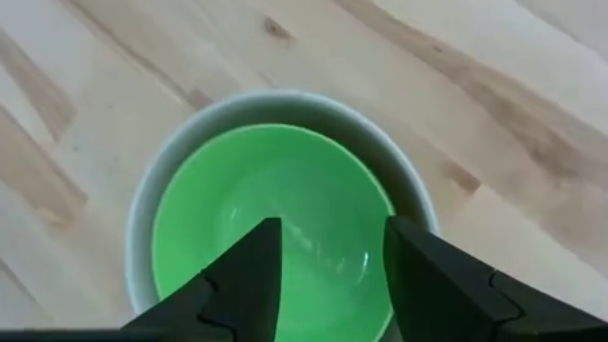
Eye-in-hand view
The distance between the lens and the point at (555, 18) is 23cm.
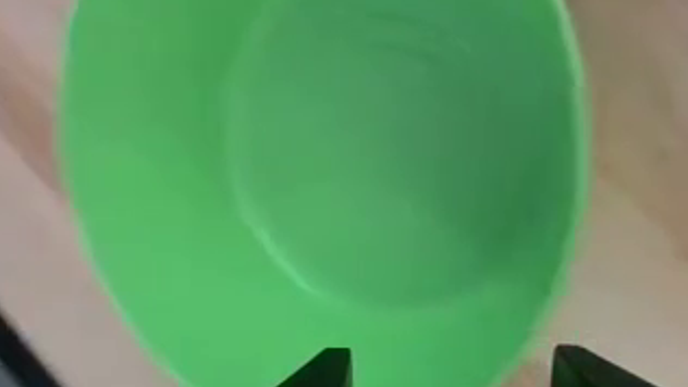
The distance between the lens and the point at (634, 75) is 14cm.
